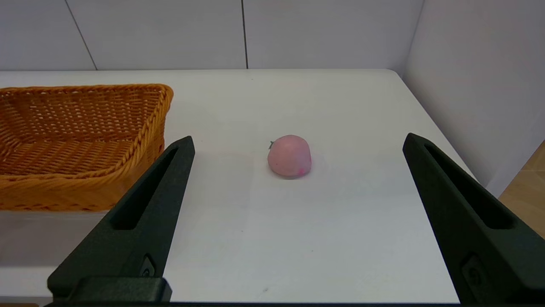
closer to viewer the basket at (x=84, y=140) vs the peach at (x=289, y=155): peach
the peach at (x=289, y=155) width, estimated (centimeters): 6
